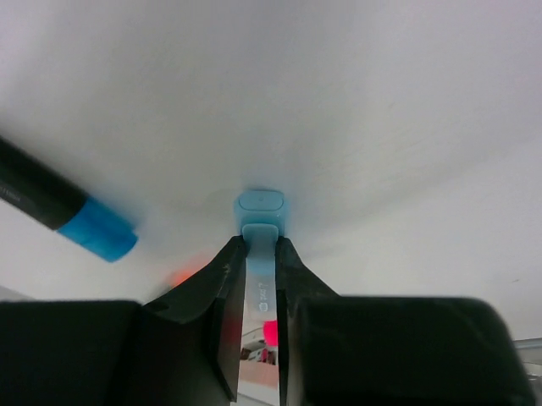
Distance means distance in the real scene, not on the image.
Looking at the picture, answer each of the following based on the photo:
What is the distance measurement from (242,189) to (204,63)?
56 millimetres

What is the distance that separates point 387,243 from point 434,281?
0.151 feet

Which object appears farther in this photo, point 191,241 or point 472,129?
point 191,241

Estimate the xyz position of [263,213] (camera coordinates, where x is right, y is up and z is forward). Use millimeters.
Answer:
(-4, -2, 135)

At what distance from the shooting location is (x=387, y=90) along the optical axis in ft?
0.331

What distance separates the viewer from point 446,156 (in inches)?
4.60

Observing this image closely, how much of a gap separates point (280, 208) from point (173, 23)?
0.075m

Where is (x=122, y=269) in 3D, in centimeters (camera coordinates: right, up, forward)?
(-9.9, -4.0, 21.5)

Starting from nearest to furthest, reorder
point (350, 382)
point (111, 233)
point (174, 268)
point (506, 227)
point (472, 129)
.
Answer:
1. point (350, 382)
2. point (472, 129)
3. point (506, 227)
4. point (111, 233)
5. point (174, 268)

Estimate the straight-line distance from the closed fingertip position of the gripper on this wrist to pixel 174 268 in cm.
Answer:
8.2

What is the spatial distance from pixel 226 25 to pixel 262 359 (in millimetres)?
243

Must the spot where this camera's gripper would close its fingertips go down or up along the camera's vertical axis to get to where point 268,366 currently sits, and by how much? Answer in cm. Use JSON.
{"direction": "down", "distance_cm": 10.7}

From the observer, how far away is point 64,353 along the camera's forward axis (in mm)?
31

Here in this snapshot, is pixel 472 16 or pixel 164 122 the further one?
pixel 164 122

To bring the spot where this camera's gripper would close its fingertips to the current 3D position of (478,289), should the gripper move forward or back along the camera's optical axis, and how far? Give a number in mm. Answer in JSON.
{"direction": "forward", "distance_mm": 33}

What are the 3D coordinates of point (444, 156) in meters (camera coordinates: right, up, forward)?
(0.061, 0.018, 0.117)

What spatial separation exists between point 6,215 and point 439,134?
0.218m

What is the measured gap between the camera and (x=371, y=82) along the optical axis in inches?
3.92

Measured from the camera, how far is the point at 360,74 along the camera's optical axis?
0.098m

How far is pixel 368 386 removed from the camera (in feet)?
0.097

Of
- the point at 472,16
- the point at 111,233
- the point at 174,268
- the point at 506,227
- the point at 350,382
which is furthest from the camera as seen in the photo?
the point at 174,268

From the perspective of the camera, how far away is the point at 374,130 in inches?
4.42

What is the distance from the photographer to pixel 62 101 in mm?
118

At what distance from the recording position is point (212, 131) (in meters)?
0.121

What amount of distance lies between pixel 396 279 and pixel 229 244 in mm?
104

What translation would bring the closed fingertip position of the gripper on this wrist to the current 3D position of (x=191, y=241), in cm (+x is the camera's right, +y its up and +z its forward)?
(-3.8, -0.2, 2.9)
